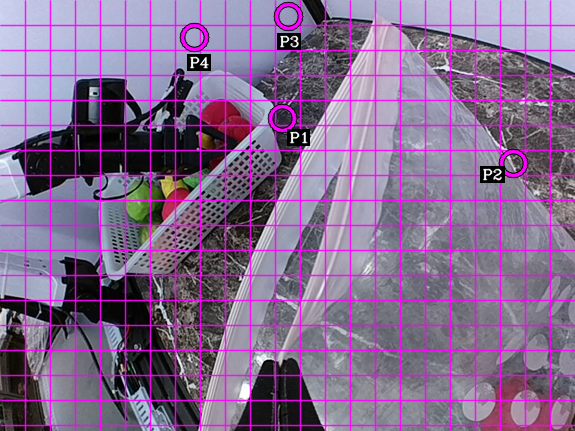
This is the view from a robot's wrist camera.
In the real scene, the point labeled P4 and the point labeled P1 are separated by 266 millimetres, point to point.
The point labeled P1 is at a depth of 524 millimetres.
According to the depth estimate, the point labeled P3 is 630 millimetres from the camera.
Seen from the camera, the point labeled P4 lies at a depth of 541 millimetres.
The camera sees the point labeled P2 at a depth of 286 millimetres.
